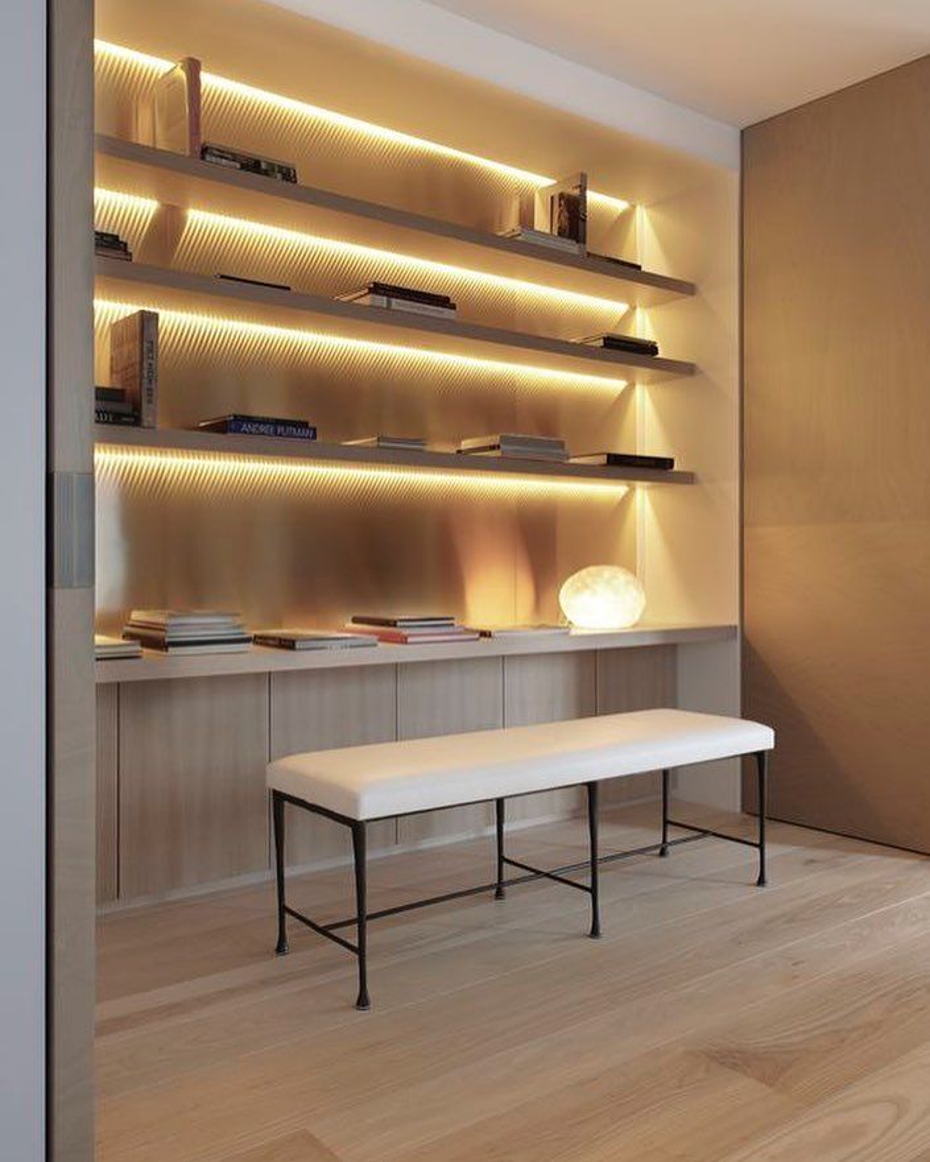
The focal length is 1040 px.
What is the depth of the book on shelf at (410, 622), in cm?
315.4
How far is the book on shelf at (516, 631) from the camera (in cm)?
331.8
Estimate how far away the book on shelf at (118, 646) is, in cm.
255.1
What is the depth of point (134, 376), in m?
2.703
